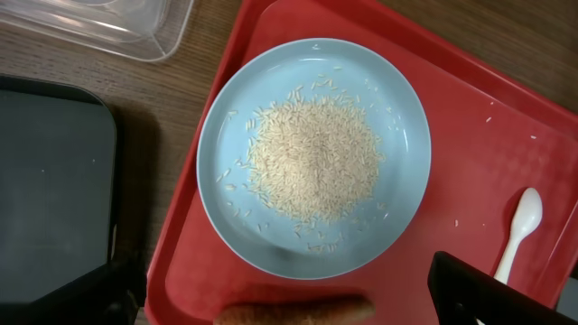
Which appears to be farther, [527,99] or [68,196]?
[527,99]

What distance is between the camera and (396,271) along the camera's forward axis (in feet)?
0.907

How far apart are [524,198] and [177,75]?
13.33 inches

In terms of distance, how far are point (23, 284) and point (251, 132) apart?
0.640ft

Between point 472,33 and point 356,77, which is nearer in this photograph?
point 356,77

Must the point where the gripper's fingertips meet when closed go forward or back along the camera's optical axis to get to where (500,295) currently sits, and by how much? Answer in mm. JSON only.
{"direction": "back", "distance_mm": 30}

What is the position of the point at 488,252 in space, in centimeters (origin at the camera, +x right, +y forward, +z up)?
(20.5, 29.8, -9.1)

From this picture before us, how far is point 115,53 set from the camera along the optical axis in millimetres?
196

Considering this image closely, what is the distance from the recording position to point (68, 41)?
0.620ft

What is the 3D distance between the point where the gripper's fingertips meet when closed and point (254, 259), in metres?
0.139

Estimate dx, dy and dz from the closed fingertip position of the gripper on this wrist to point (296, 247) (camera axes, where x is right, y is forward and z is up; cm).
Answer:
(0.7, 15.0, -3.7)

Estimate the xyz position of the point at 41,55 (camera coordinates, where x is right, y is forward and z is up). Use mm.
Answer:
(-160, 187, 70)

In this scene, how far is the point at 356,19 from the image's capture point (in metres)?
0.227

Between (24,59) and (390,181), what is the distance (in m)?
0.277

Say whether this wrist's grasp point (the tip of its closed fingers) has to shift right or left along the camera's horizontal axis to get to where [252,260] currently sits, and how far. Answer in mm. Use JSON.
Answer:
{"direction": "left", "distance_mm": 27}

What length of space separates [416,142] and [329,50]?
10.3 centimetres

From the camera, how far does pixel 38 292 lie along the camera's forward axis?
8.25 inches

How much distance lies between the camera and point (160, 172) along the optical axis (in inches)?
8.51

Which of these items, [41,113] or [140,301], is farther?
[41,113]

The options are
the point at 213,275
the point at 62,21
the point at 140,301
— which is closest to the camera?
the point at 140,301

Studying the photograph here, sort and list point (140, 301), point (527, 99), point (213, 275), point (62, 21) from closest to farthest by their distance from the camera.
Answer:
point (140, 301) < point (62, 21) < point (213, 275) < point (527, 99)

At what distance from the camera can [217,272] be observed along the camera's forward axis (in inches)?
9.32

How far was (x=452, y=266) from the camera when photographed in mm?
83

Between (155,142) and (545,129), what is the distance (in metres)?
0.360

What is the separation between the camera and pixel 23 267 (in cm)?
20.4

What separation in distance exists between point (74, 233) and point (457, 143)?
320 millimetres

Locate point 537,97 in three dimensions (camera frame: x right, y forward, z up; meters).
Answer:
(0.232, 0.270, 0.061)
